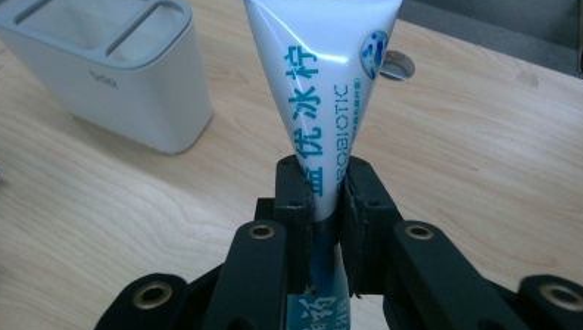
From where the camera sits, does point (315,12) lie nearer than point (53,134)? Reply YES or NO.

YES

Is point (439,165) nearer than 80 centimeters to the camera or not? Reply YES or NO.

YES

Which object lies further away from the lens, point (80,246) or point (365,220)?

point (80,246)

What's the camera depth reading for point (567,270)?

26.0 centimeters

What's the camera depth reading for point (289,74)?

7.4 centimeters

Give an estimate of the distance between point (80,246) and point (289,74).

26.0 centimeters

